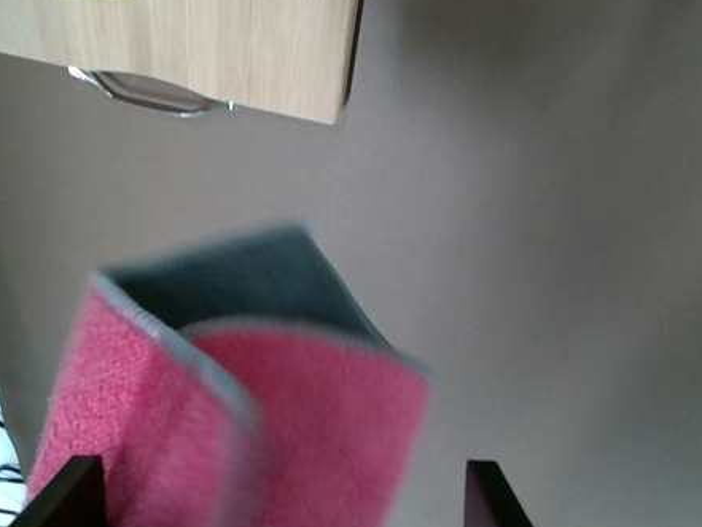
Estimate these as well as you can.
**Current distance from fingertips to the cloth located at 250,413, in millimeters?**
32 millimeters

